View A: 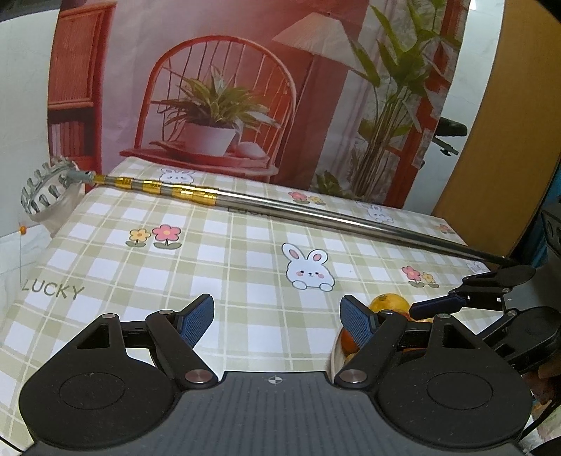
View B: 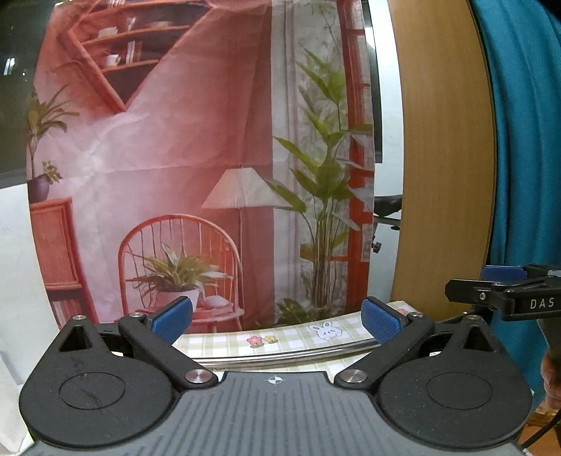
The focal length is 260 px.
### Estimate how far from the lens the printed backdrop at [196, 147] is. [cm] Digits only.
71

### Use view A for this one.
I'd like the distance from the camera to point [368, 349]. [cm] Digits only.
7

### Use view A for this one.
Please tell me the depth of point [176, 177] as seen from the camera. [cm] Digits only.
48

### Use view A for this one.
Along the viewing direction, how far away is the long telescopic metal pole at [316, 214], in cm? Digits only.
45

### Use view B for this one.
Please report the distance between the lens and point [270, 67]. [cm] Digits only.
70

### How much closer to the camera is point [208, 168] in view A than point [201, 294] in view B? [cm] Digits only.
11

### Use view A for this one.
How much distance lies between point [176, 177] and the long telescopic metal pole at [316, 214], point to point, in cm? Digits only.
28

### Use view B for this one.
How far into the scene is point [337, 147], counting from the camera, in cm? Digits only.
82

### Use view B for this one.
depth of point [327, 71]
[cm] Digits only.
75

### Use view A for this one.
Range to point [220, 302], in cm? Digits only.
27

